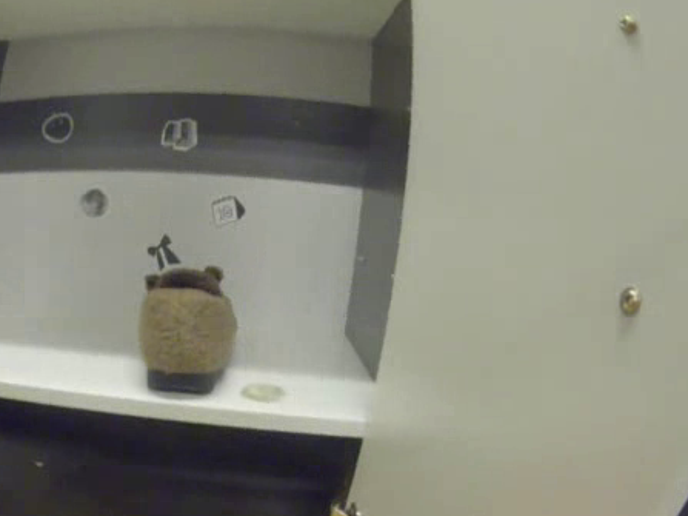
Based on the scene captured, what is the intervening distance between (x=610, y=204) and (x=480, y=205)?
9.3 cm

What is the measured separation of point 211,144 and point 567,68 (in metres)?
0.492

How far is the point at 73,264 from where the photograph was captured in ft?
1.865

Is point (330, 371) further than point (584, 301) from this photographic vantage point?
Yes

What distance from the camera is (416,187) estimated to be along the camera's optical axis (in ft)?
1.052

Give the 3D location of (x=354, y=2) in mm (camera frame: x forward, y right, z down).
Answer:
(485, 34, -329)

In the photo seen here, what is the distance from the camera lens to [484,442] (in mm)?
191

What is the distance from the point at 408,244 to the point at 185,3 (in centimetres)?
43.5

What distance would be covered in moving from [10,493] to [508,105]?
0.585 m

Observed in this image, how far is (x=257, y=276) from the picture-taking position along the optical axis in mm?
602

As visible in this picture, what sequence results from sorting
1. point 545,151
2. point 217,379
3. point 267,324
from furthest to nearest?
point 267,324 > point 217,379 > point 545,151

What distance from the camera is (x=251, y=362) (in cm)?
44.6

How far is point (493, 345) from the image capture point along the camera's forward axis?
0.204 metres

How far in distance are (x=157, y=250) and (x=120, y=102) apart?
0.758ft

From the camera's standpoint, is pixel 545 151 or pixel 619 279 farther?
pixel 545 151

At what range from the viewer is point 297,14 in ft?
1.755

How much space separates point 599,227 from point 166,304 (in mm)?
291

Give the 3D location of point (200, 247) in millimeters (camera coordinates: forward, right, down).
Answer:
(590, -173, -18)

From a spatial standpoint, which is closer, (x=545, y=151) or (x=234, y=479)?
(x=545, y=151)

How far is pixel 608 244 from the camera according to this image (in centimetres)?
14.2

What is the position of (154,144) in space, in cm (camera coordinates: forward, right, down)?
(57.5, -22.4, -17.1)

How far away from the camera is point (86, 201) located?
1.860ft

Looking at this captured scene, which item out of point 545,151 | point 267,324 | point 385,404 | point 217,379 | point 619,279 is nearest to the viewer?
point 619,279
